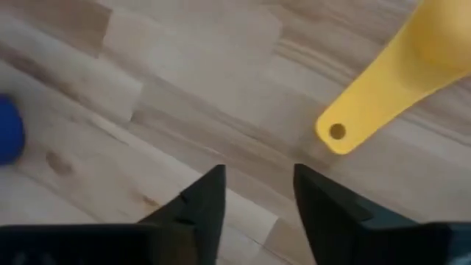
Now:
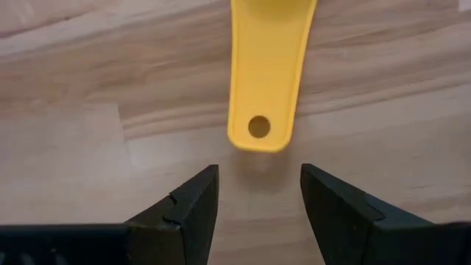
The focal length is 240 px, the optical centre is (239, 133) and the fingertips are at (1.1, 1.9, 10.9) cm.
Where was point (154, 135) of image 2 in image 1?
[294, 62]
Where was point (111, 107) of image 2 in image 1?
[279, 23]
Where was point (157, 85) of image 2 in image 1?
[322, 30]
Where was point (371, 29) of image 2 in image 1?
out of view
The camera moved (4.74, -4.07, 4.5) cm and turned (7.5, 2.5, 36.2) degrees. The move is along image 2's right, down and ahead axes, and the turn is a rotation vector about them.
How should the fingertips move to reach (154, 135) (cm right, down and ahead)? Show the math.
Same point in image 1: (294, 62)
Lens distortion: small
With the camera's turn undone = (294, 62) rotated by (-7.5, -2.5, -36.2) degrees = (241, 79)
Parallax in x = 241 - 154 = 87 px
Pixels from centre = 241 - 239 = 2 px
Depth = (focal length * move right - pixels from centre * move ahead) / parallax = (240 * 4.74 - 2 * 4.5) / 87 = (1137.6 - 9) / 87 = 1128.6 / 87 = 13.0 cm
Right of the camera = (x - centre x) * depth / focal length = (154 - 239) * 13.0 / 240 = -4.6 cm
Down from the camera = (y - centre y) * depth / focal length = (135 - 133) * 13.0 / 240 = 0.1 cm
Offset = (right, down, depth) - fingertips = (-4.6, 0.1, 13.0) - (1.1, 1.9, 10.9) = (-5.7, -1.8, 2.1) cm
Between the fingers? no
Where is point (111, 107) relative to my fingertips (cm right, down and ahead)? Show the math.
Same point in image 1: (279, 23)
Lens distortion: small
With the camera's turn undone = (279, 23) rotated by (-7.5, -2.5, -36.2) degrees = (208, 58)
Parallax in x = 208 - 111 = 97 px
Pixels from centre = 208 - 239 = -31 px
Depth = (focal length * move right - pixels from centre * move ahead) / parallax = (240 * 4.74 - (-31) * 4.5) / 97 = (1137.6 - (-139.5)) / 97 = 1277.1 / 97 = 13.2 cm
Right of the camera = (x - centre x) * depth / focal length = (111 - 239) * 13.2 / 240 = -7.0 cm
Down from the camera = (y - centre y) * depth / focal length = (107 - 133) * 13.2 / 240 = -1.4 cm
Offset = (right, down, depth) - fingertips = (-7.0, -1.4, 13.2) - (1.1, 1.9, 10.9) = (-8.1, -3.3, 2.3) cm
Between the fingers? no
